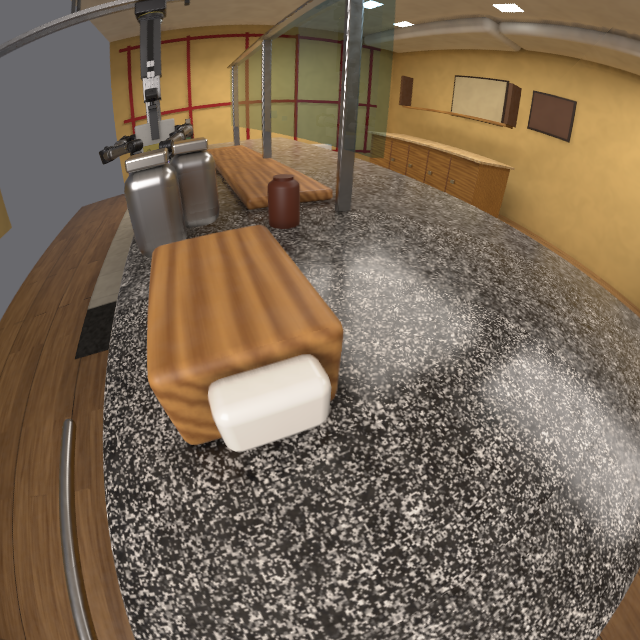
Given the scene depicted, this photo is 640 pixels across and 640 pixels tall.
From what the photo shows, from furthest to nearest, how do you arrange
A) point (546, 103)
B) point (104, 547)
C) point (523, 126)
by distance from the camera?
point (523, 126)
point (546, 103)
point (104, 547)

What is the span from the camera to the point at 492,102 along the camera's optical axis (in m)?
3.78

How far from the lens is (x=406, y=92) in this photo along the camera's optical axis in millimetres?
4820

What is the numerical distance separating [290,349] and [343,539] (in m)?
0.27

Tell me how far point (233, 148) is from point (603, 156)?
502.6 centimetres

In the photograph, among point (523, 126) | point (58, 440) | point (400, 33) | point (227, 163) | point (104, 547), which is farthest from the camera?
point (400, 33)

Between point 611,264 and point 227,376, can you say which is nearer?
point 227,376

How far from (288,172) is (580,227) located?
4592 millimetres

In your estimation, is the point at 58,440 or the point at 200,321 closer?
the point at 200,321

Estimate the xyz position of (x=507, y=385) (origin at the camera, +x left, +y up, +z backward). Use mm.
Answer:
(-394, -138, -534)

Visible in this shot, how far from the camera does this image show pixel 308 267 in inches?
33.67

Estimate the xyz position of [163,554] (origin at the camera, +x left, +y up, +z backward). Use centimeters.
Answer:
(21.6, -32.3, -28.2)

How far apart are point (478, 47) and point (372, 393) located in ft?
20.91

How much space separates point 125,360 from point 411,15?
6145 millimetres

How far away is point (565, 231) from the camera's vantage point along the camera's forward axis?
3533 millimetres

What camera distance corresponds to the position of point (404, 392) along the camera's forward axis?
52.6cm

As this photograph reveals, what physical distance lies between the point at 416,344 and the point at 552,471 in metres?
0.39

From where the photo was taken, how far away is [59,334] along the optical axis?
187.5 cm

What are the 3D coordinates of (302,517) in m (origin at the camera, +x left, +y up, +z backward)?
(0.024, -0.273, -0.351)

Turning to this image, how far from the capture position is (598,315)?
0.75 meters

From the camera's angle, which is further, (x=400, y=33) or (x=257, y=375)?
(x=400, y=33)

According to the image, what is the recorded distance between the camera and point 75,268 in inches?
107.14

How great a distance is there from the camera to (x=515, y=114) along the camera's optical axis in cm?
311.4
